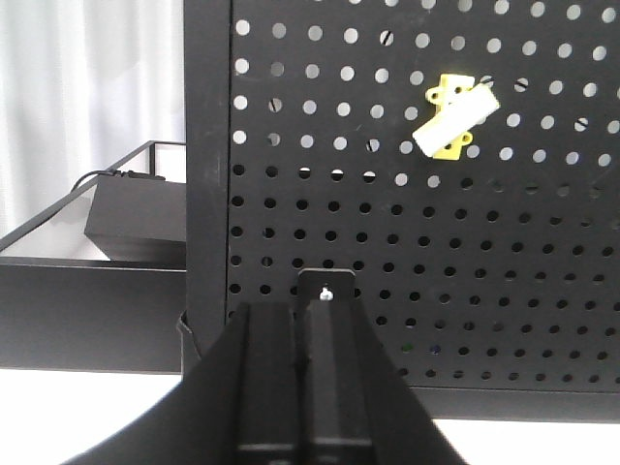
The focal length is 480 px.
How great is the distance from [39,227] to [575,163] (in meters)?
0.335

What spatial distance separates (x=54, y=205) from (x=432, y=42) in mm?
321

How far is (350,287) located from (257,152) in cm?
8.4

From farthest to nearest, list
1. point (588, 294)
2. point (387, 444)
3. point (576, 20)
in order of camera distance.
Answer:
point (588, 294) > point (576, 20) > point (387, 444)

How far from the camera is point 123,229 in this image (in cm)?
28.0

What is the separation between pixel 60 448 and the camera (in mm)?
251

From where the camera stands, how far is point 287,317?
101 millimetres

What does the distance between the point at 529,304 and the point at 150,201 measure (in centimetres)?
22.2

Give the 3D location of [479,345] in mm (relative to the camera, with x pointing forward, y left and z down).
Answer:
(260, -96, 72)

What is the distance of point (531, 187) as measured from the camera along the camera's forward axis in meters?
0.235

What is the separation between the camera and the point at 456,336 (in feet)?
0.847

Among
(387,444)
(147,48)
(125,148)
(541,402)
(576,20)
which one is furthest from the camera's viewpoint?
(125,148)

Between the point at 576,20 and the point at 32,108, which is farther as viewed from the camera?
the point at 32,108

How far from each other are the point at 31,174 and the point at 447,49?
0.921 metres

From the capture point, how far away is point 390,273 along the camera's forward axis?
0.245 m

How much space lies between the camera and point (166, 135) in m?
0.929

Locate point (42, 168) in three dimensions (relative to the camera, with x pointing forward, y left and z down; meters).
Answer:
(0.934, 0.503, -0.085)

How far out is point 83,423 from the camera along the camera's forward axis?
26.2 centimetres

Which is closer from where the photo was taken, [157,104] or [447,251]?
[447,251]

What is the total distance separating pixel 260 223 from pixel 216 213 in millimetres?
22

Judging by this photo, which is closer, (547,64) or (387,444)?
(387,444)

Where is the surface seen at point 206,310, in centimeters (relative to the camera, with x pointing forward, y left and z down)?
(24.6, 4.8, 5.1)

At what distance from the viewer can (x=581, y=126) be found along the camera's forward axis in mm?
228
